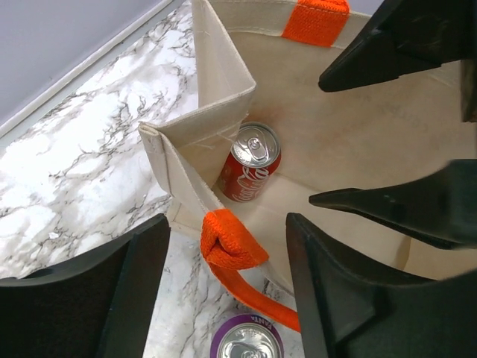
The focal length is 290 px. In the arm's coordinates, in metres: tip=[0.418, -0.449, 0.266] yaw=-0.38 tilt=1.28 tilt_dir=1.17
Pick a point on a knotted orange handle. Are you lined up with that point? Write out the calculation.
Knotted orange handle: at (229, 247)
Going straight down, the gripper lands at: (226, 220)
Gap right in the picture ≈ 0.001 m
Gap up in the picture ≈ -0.014 m
Picture right, in the arm's axes = (cos(yaw), sin(yaw)) = (cos(-0.38), sin(-0.38)) = (0.929, -0.371)
Picture up, in the arm's axes = (-sin(yaw), cos(yaw)) = (0.371, 0.929)
Move = gap right * picture right + gap up * picture up = 0.001 * (0.929, -0.371) + (-0.014) * (0.371, 0.929) = (-0.004, -0.013) m
New position = tip + move = (0.418, -0.449) + (-0.004, -0.013) = (0.414, -0.462) m
Distance to move = sqrt((-0.004)^2 + (-0.013)^2) = 0.014 m
Lined up (within 0.02 m)? 0.014 < 0.02, so yes
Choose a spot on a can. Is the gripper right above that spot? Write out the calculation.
Can: at (254, 158)
Going straight down, the gripper lands at: (226, 220)
Gap right in the picture ≈ 0.033 m
Gap up in the picture ≈ 0.100 m
Picture right, in the arm's axes = (cos(yaw), sin(yaw)) = (cos(-0.38), sin(-0.38)) = (0.929, -0.371)
Picture up, in the arm's axes = (-sin(yaw), cos(yaw)) = (0.371, 0.929)
Move = gap right * picture right + gap up * picture up = 0.033 * (0.929, -0.371) + 0.100 * (0.371, 0.929) = (0.068, 0.081) m
New position = tip + move = (0.418, -0.449) + (0.068, 0.081) = (0.486, -0.368) m
Distance to move = sqrt(0.068^2 + 0.081^2) = 0.106 m
Lined up (within 0.02 m)? 0.106 >= 0.02, so no
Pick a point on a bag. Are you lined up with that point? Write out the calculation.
Bag: at (383, 134)
Going straight down, the gripper lands at: (226, 220)
Gap right in the picture ≈ 0.159 m
Gap up in the picture ≈ 0.116 m
Picture right, in the arm's axes = (cos(yaw), sin(yaw)) = (cos(-0.38), sin(-0.38)) = (0.929, -0.371)
Picture up, in the arm's axes = (-sin(yaw), cos(yaw)) = (0.371, 0.929)
Move = gap right * picture right + gap up * picture up = 0.159 * (0.929, -0.371) + 0.116 * (0.371, 0.929) = (0.191, 0.049) m
New position = tip + move = (0.418, -0.449) + (0.191, 0.049) = (0.609, -0.400) m
Distance to move = sqrt(0.191^2 + 0.049^2) = 0.197 m
Lined up (within 0.02 m)? 0.197 >= 0.02, so no
